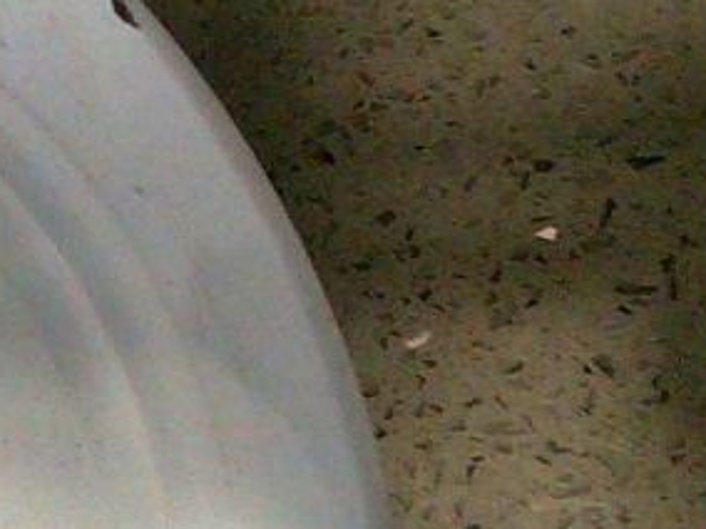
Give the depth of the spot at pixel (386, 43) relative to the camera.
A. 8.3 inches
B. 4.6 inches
B.
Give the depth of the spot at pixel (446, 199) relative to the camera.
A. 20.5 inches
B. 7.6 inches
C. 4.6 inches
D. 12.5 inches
C.
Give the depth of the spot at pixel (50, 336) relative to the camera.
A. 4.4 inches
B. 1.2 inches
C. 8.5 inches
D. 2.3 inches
A.
